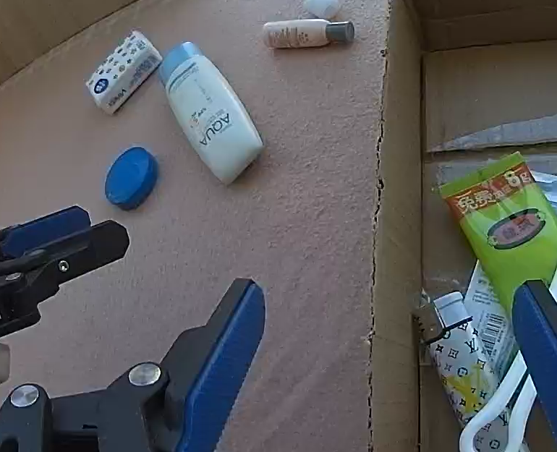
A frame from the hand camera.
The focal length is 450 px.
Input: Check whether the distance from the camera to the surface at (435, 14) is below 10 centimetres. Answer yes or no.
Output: No.
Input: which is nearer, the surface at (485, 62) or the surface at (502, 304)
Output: The surface at (502, 304).
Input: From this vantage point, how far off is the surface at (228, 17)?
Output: ~38.8 centimetres.
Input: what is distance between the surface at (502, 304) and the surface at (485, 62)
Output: ~15.2 centimetres.
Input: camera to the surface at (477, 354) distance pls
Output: ~16.7 centimetres.
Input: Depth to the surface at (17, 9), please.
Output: ~53.6 centimetres.
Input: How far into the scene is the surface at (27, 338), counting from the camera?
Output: ~35.1 centimetres.
